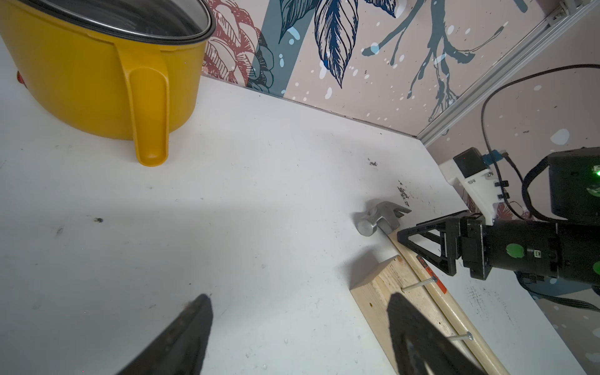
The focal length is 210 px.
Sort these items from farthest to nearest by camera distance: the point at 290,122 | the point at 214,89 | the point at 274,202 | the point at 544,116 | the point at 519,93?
the point at 519,93
the point at 544,116
the point at 290,122
the point at 214,89
the point at 274,202

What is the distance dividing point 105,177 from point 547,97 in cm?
89.2

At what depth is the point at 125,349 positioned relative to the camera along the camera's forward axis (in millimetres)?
155

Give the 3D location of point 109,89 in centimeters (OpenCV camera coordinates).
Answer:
(-16.3, -7.6, 18.1)

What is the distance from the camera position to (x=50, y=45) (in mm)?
151

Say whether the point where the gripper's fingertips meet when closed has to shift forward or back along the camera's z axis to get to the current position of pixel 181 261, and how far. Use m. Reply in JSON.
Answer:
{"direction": "forward", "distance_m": 0.106}

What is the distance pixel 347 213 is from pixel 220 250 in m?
0.207

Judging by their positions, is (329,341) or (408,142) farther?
(408,142)

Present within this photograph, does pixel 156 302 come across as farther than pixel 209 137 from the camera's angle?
No

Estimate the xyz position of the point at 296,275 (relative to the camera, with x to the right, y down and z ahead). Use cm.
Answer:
(-0.3, 10.1, 24.7)

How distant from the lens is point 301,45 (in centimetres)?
42.3

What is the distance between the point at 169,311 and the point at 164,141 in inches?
5.61

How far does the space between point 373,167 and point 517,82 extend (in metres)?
0.495

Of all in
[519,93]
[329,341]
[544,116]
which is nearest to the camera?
[329,341]

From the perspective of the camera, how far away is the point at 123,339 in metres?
0.157

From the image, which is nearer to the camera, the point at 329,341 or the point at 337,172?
the point at 329,341

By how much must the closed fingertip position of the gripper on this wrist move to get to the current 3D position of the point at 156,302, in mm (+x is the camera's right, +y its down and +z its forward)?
(-119, 43, 81)

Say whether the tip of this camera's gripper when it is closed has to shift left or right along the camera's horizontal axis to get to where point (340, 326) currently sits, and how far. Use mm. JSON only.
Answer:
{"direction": "right", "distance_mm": 47}

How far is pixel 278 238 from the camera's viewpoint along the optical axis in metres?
0.263

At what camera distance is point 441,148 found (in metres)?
0.736

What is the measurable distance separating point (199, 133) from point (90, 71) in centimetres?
13.2

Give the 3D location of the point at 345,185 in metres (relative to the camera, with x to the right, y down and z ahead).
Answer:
(0.087, 0.003, 0.391)

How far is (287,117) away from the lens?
1.385ft

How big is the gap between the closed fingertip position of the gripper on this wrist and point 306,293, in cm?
16.1

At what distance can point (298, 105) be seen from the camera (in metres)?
0.471

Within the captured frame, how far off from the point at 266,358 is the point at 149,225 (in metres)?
0.161

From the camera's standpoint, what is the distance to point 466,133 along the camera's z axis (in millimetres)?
672
